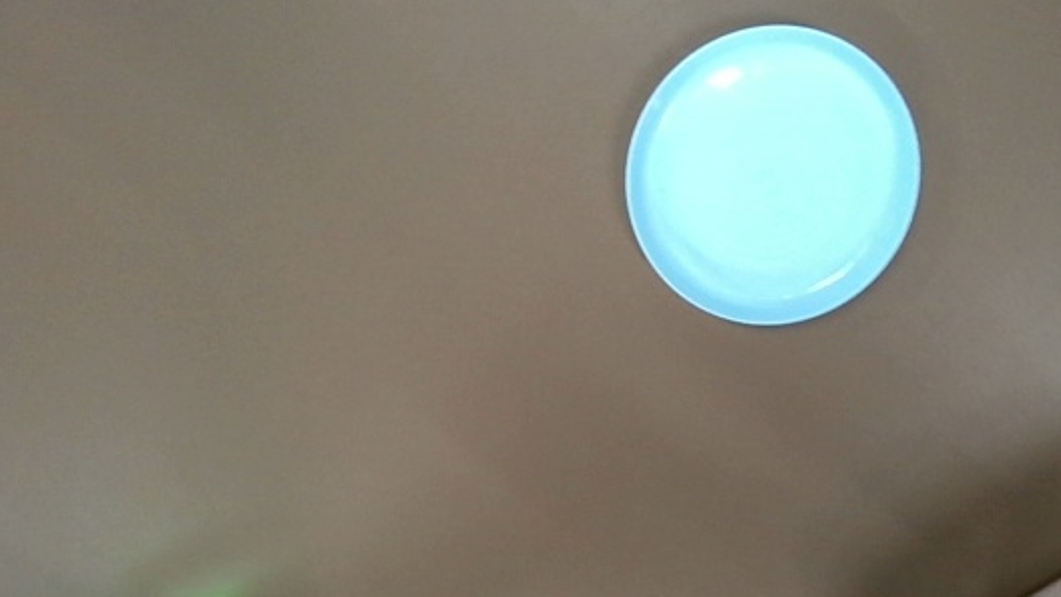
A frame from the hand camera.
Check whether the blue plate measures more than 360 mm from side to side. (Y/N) N.
